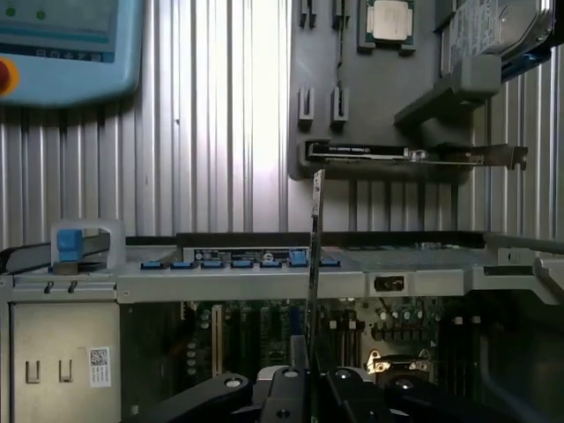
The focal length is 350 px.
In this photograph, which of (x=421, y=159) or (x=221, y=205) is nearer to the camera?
(x=421, y=159)

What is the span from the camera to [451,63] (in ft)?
1.18

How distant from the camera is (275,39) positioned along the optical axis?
1.277ft

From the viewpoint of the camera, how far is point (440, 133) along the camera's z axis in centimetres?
39.2

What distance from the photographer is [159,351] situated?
302 mm

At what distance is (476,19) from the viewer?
0.32 meters

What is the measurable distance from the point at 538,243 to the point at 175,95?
1.231 feet

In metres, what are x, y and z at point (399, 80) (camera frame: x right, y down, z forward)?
(0.133, -0.152, 0.388)

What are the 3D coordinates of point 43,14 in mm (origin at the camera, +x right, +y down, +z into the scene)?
(-237, -201, 343)

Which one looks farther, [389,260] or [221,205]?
[221,205]

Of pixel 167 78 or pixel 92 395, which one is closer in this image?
pixel 92 395

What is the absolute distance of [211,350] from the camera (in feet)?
1.21

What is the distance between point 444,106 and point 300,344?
0.26 metres

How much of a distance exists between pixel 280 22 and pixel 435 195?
0.27 meters

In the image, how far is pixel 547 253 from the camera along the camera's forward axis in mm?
268

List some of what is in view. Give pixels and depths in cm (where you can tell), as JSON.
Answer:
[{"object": "blue teach pendant", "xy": [62, 43], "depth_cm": 34.2}, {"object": "ram", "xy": [315, 255]}]

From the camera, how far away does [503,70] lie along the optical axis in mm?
294

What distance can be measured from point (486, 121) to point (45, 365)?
1.580 feet
